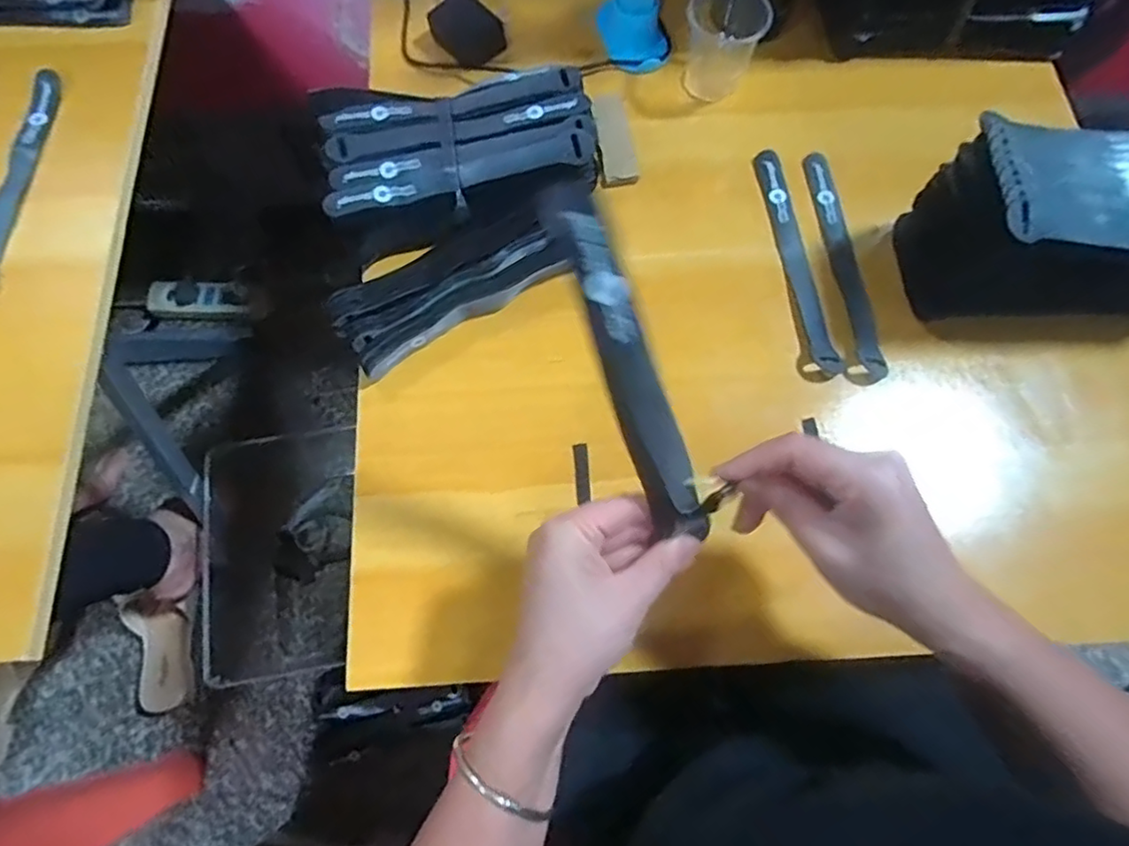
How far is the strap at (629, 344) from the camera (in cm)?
28.0
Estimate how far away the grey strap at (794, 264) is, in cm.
47.6
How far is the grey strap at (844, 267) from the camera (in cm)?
47.2
